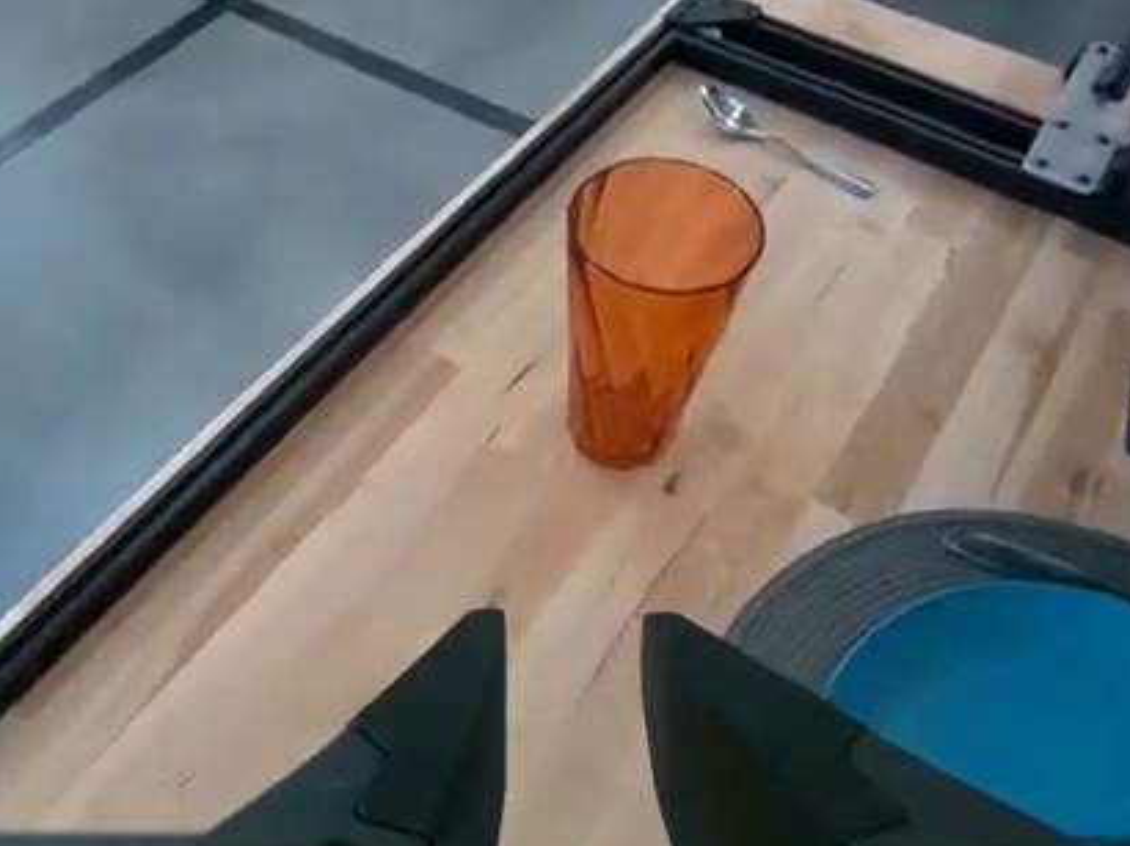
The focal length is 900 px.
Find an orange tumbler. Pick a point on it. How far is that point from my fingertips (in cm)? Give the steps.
Where the fingertips would meet: at (571, 657), depth ~ 11.0 cm
Orange tumbler: at (662, 219), depth ~ 45.4 cm
Ahead = object depth - fingertip depth = 45.4 - 11.0 = 34.4 cm
Right of the fingertips ~ 7.8 cm
Down from the fingertips ~ -16.3 cm
Total distance = sqrt(ahead**2 + right**2 + down**2) = sqrt(34.4**2 + 7.8**2 + (-16.3)**2) = 38.9 cm
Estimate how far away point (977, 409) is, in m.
0.56
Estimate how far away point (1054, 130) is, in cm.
66.1
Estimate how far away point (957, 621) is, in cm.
47.0
